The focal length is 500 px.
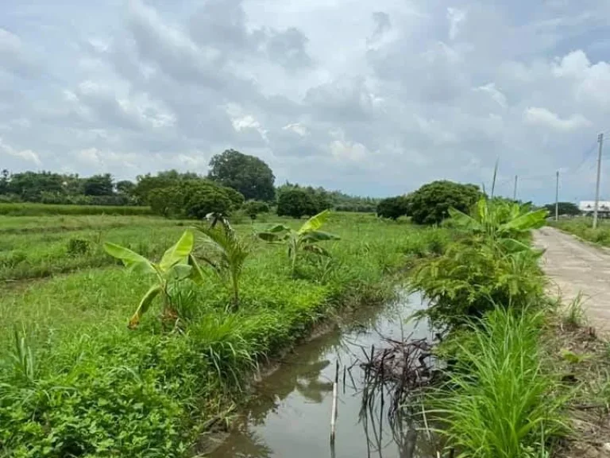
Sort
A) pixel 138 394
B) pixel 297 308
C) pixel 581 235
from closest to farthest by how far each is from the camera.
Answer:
pixel 138 394, pixel 297 308, pixel 581 235

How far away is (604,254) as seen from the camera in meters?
18.2

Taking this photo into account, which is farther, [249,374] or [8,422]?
[249,374]

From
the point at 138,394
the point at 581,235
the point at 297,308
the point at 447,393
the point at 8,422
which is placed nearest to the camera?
the point at 8,422

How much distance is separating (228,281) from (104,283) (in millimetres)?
3220

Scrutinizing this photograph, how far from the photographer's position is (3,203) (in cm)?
3450

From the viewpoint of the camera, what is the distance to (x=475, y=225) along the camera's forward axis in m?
8.56

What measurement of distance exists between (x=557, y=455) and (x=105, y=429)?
309 cm

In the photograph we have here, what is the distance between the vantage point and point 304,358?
7035 millimetres

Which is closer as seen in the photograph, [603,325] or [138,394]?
[138,394]

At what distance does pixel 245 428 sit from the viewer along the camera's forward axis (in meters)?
4.98

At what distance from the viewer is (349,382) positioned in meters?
6.18

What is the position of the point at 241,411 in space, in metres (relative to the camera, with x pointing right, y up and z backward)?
(-0.66, -1.90, -5.23)

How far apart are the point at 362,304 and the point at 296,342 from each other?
10.7ft

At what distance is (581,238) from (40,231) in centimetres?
2862

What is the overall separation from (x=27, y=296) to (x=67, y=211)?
99.0ft

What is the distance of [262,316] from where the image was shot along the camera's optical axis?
21.1ft

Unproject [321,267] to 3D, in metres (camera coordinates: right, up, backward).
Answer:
(0.33, -0.77, -10.02)

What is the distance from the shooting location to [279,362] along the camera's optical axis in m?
6.63

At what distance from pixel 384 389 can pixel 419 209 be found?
3253 cm

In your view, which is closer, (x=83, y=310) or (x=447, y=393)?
(x=447, y=393)

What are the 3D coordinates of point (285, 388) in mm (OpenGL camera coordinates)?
(-234, -1913, -6020)

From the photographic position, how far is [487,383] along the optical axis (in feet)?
12.7
